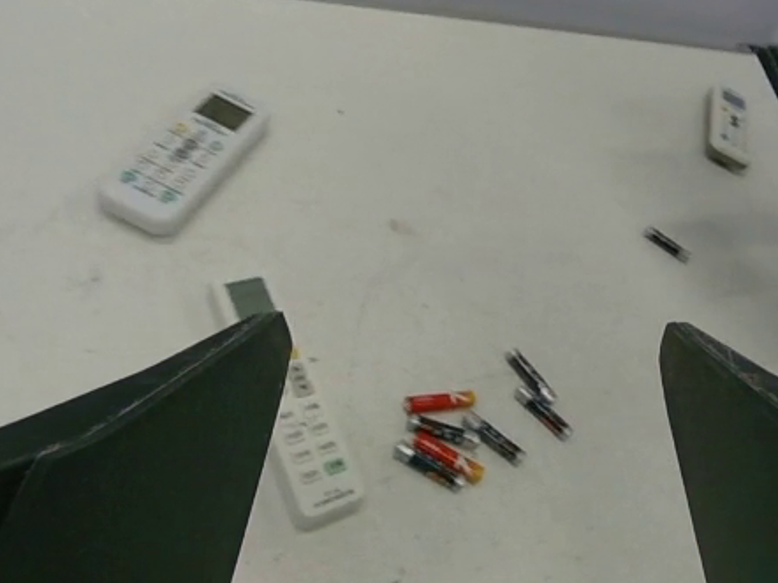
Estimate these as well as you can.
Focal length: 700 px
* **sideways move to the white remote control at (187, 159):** 19.0 cm to the left.
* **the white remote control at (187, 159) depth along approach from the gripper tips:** 23.3 cm.
